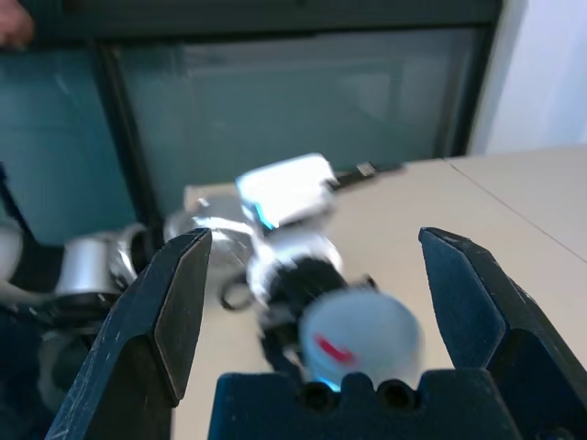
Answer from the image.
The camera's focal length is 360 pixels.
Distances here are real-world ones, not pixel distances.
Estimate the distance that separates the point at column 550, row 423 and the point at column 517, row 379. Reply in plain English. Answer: Looks like 10 mm.
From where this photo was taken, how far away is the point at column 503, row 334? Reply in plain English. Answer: I'd estimate 78 mm.
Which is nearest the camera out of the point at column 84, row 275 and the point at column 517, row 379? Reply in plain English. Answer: The point at column 517, row 379 is closer to the camera.
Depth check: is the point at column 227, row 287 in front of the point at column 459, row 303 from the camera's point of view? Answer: no
